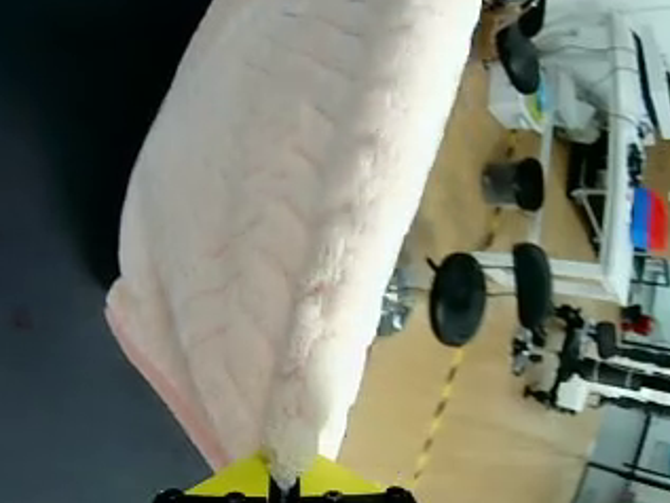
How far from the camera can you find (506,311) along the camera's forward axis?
2.21 m

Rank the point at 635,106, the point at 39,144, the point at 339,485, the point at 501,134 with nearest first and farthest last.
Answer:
the point at 339,485, the point at 39,144, the point at 635,106, the point at 501,134

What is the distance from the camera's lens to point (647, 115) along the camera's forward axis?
5.328 feet

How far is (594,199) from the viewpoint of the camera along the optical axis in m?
2.56

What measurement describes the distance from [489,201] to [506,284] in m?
0.39

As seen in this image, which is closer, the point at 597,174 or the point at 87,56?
the point at 87,56

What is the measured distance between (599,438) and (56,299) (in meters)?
4.79

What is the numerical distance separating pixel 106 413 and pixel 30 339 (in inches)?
4.02

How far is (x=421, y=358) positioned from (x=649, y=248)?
1.12 m

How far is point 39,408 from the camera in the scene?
316 mm

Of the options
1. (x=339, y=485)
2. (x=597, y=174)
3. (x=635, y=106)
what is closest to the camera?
(x=339, y=485)

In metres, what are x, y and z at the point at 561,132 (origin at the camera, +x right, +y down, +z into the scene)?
(1.379, -0.746, 2.397)

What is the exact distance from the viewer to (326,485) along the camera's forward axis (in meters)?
0.08

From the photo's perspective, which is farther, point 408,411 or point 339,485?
point 408,411

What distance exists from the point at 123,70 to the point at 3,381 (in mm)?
306

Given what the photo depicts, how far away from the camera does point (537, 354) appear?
94.73 inches

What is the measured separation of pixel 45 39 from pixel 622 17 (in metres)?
2.52

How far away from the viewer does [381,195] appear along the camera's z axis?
9.2cm

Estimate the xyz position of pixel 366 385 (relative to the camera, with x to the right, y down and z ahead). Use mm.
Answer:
(121, 488, 1580)

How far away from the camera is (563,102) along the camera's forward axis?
2143mm

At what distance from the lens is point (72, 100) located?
333 mm

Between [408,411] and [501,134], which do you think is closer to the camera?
[408,411]

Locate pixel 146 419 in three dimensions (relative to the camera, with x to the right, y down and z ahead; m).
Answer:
(-0.182, 0.162, 0.384)
